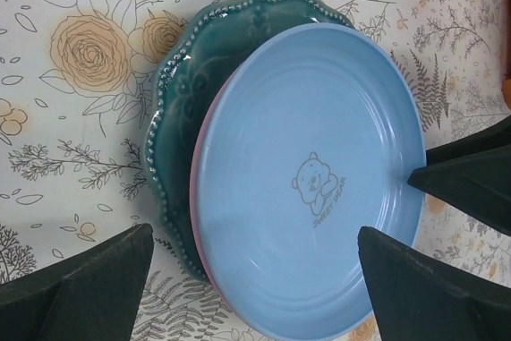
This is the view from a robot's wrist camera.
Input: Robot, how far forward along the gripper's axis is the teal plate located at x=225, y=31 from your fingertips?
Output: ~11.5cm
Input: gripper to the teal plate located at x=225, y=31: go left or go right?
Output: left
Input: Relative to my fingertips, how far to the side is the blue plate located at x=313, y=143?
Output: right 3.9cm
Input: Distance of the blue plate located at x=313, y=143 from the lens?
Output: ~23.9cm
